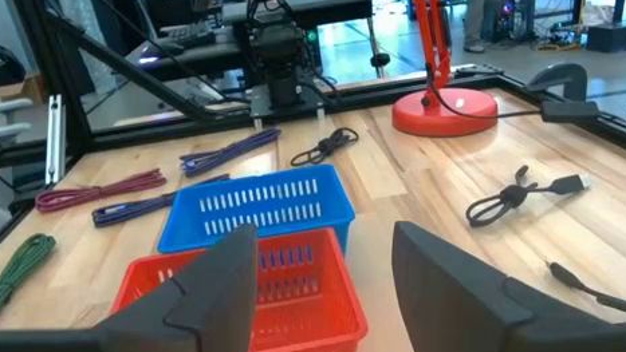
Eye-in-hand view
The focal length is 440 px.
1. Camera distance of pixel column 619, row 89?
That's 314.9 cm.
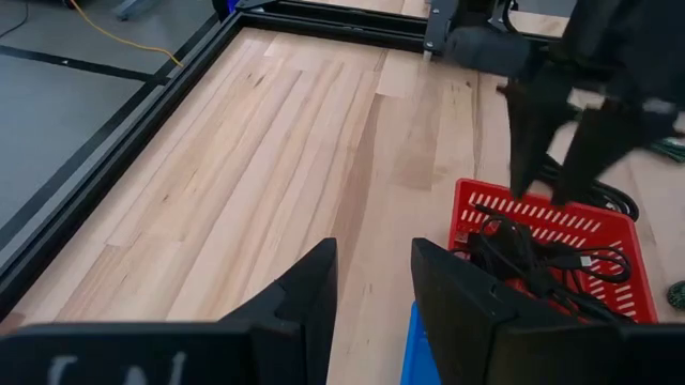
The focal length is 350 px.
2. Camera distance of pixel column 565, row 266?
That's 26.8 cm.
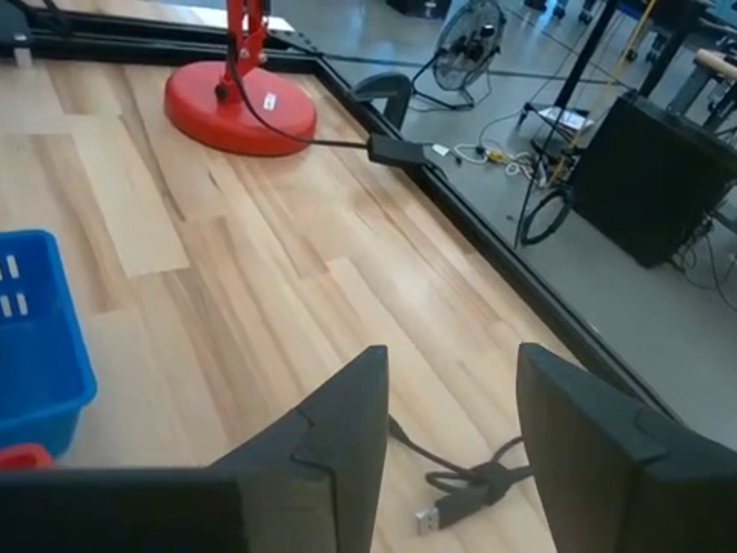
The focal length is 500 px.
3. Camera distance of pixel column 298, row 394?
That's 30.9 cm.
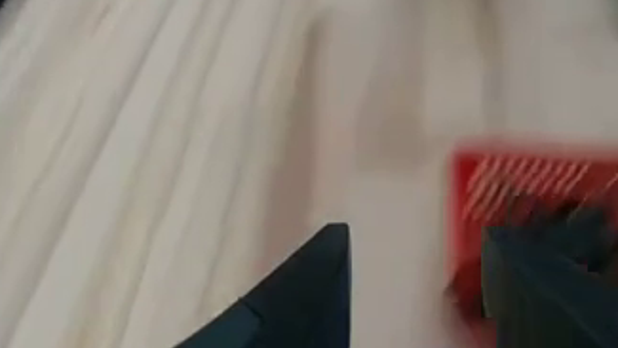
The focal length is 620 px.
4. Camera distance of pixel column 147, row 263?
That's 36.1 cm.
